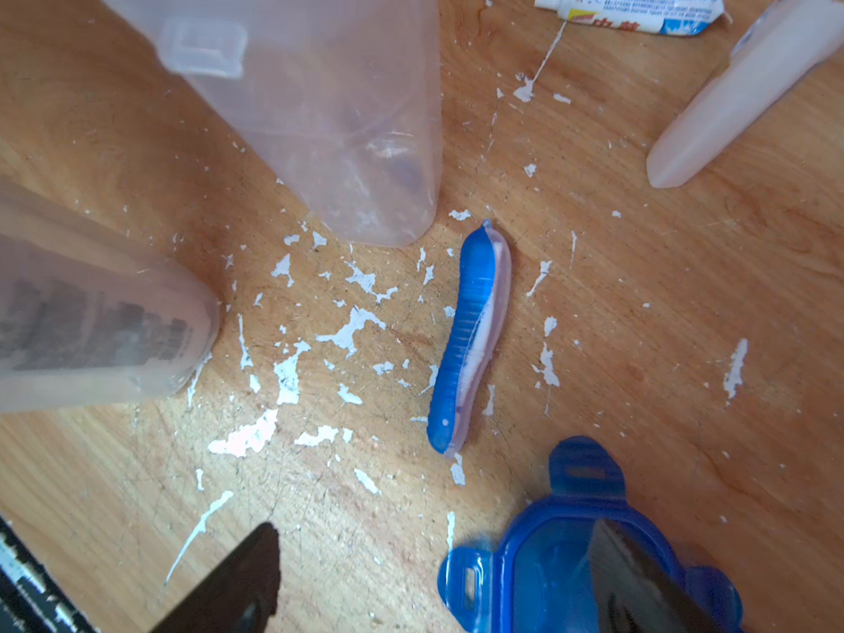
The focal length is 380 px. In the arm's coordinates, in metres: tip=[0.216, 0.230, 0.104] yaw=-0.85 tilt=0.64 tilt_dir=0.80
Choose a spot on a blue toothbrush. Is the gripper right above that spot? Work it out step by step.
Blue toothbrush: pixel (468, 336)
Spot straight below the gripper: (450, 471)
Gap right in the picture ~ 0.009 m
Gap up in the picture ~ 0.060 m
Picture right, in the arm's axes = (cos(yaw), sin(yaw)) = (cos(-0.85), sin(-0.85)) = (0.660, -0.751)
Picture up, in the arm's axes = (-sin(yaw), cos(yaw)) = (0.751, 0.660)
Move = gap right * picture right + gap up * picture up = 0.009 * (0.660, -0.751) + 0.060 * (0.751, 0.660) = (0.051, 0.033) m
Target = tip + move = (0.216, 0.230) + (0.051, 0.033) = (0.267, 0.263) m
Length of the move = sqrt(0.051**2 + 0.033**2) = 0.061 m
Lined up (within 0.02 m)? 0.061 >= 0.02, so no
